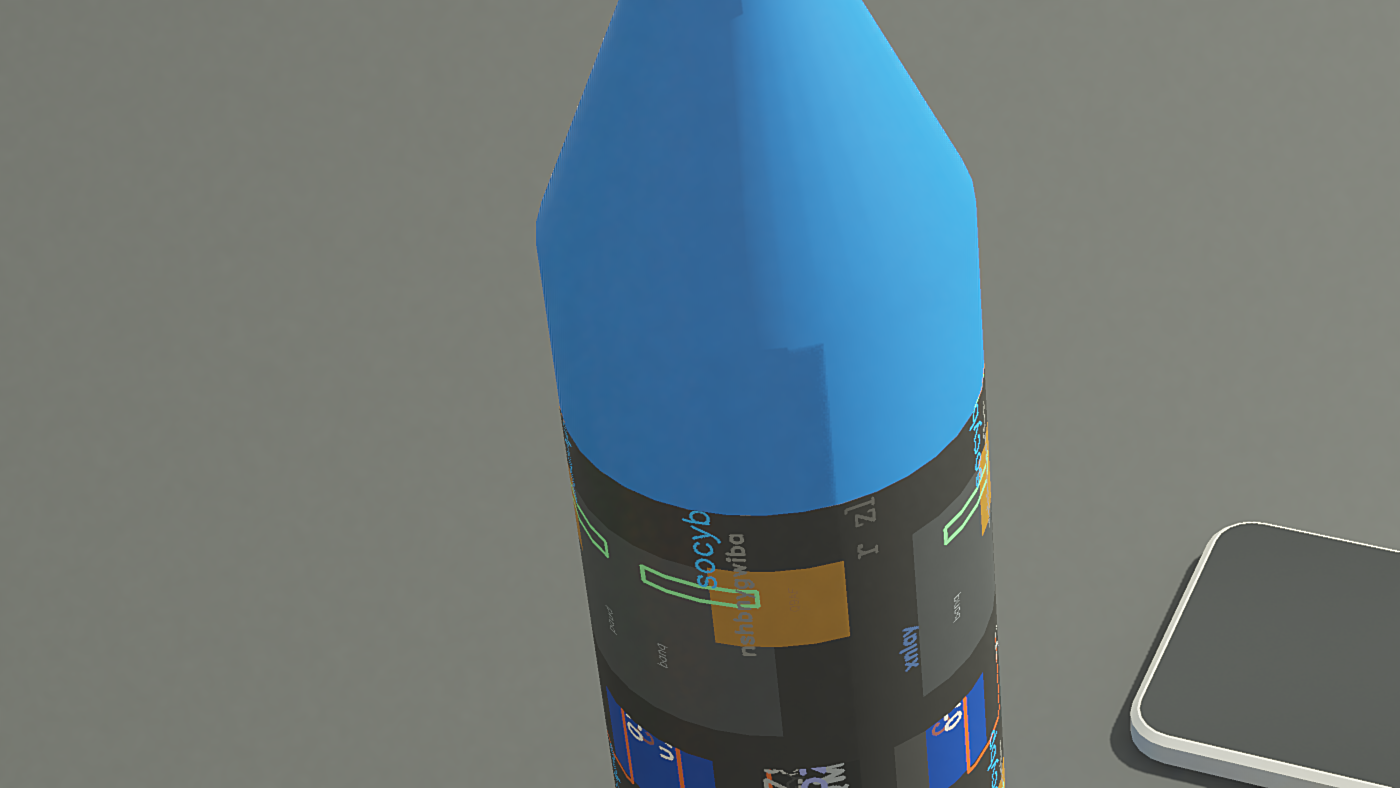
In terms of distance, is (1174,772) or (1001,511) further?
(1001,511)

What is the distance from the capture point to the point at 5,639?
2.703ft

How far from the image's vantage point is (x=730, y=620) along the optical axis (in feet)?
2.044

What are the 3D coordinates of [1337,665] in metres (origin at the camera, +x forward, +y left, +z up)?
(0.767, -0.137, -0.058)

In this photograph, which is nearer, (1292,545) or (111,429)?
(1292,545)

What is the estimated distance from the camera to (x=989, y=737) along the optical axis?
2.206 ft

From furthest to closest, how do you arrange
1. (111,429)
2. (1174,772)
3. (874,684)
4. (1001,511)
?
(111,429) > (1001,511) > (1174,772) > (874,684)

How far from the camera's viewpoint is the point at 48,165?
97.2cm

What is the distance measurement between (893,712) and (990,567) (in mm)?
34

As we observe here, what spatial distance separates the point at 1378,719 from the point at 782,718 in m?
0.174

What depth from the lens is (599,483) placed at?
0.622 m

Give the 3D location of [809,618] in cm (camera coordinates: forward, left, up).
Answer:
(62.1, -1.9, -3.9)

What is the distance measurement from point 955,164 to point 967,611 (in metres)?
0.087

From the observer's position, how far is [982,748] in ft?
2.198

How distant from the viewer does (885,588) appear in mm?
623

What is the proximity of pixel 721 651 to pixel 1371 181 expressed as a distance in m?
0.346

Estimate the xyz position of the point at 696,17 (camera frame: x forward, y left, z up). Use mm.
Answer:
(569, 1, 60)

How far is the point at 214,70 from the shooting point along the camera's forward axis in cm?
100.1

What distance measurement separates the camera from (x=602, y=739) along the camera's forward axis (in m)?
0.781

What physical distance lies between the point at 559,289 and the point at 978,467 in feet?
0.281

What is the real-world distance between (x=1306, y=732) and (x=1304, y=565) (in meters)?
0.052

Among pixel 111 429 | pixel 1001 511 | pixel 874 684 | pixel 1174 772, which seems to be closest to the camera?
pixel 874 684

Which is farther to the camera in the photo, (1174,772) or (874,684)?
(1174,772)
